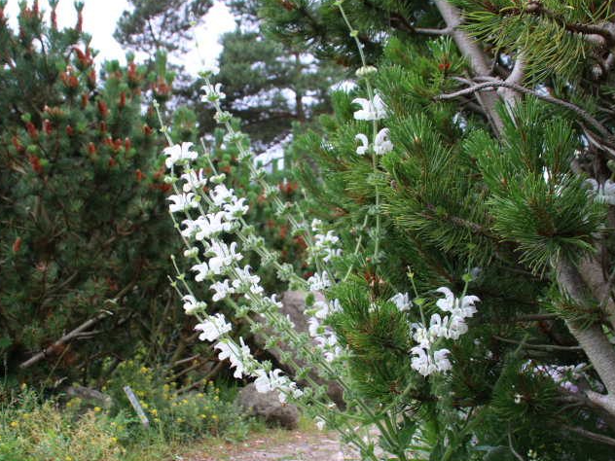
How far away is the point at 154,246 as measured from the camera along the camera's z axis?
4.54 meters

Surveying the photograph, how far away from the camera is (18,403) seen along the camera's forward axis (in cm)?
397

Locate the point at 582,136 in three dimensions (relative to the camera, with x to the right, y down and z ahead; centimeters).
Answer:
(103, -35, 210)

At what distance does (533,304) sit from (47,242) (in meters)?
3.56

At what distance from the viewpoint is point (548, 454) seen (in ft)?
7.21

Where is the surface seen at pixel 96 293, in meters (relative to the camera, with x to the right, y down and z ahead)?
(-1.61, 0.48, 4.05)

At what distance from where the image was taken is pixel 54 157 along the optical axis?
384cm

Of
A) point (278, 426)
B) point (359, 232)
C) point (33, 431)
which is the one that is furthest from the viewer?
point (278, 426)

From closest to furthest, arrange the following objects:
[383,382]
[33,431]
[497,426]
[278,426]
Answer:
1. [383,382]
2. [497,426]
3. [33,431]
4. [278,426]

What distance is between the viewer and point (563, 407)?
177 cm

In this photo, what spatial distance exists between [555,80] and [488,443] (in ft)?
4.99

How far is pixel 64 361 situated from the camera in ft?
13.7

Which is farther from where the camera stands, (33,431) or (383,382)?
(33,431)

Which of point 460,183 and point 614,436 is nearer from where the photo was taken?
point 460,183

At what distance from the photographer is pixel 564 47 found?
135 cm

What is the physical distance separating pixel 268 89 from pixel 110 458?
1386cm

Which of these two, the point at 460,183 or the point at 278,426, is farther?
the point at 278,426

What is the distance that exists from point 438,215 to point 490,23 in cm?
50

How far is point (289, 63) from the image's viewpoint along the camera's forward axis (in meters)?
16.1

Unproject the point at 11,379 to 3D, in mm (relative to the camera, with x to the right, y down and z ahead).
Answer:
(-2282, 1151, 4011)

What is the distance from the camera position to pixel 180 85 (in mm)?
15268

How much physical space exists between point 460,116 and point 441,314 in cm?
70

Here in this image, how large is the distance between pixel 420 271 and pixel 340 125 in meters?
0.69
